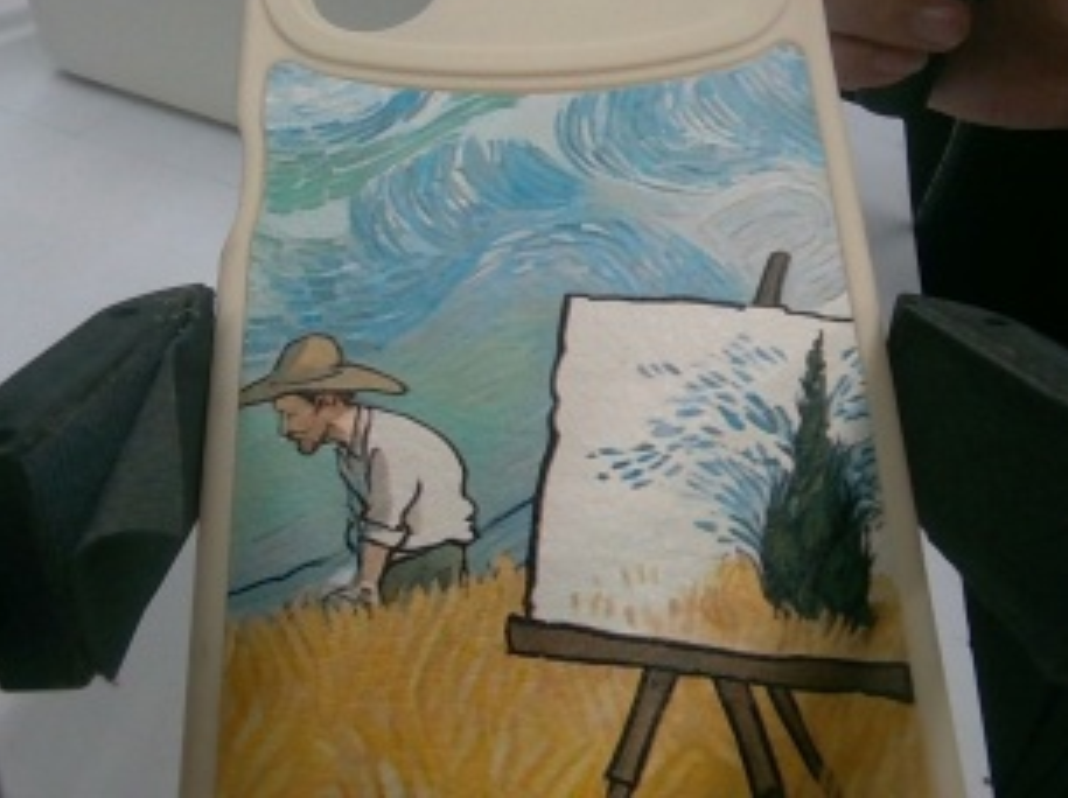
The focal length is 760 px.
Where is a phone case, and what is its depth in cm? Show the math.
Pixel: (565, 589)
Opposite edges: (215, 378), (887, 378)
Span in the image = 887 − 215 = 672 px
Actual span ≈ 7.7 cm
Depth = focal length × actual span ÷ span in the image = 760 × 7.7 ÷ 672 = 8.7 cm
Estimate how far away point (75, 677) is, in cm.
6.8
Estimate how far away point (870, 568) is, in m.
0.080
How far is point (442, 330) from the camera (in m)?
0.089
